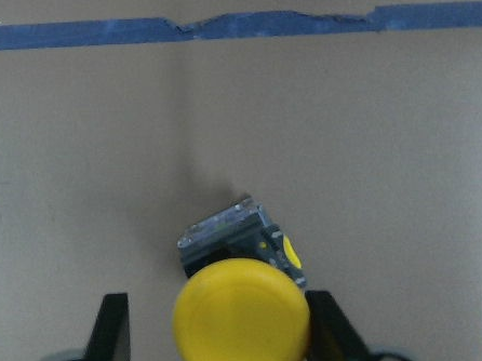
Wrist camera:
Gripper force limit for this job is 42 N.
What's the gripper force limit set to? 42 N
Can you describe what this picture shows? A round yellow object sits between dark gripper fingers, in front of a small dark item with a yellow spot, on a plain grey-brown surface with blue tape along the far side.
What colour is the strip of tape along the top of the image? Blue
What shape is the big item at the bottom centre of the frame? Round, like a ball
